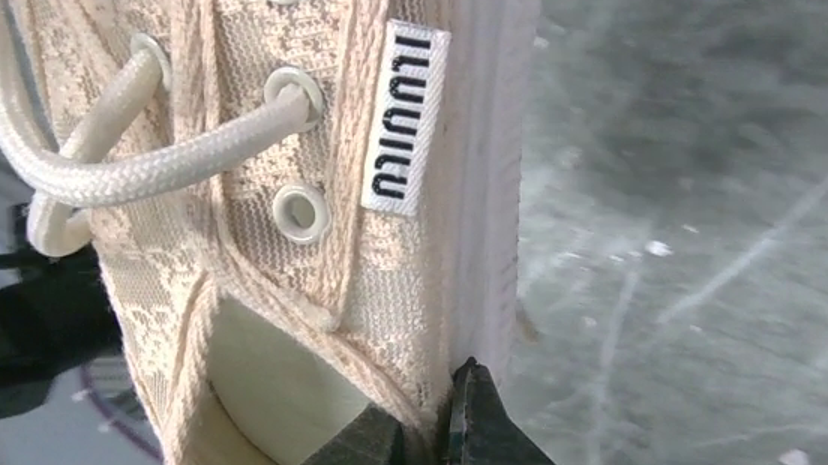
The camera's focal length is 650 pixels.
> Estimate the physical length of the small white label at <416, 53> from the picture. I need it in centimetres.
About 2.5 centimetres.
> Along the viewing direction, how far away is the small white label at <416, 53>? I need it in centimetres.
About 8.7 centimetres.
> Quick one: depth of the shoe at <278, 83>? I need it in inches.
About 3.6 inches.
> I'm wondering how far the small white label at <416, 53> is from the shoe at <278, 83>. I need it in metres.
About 0.020 metres.
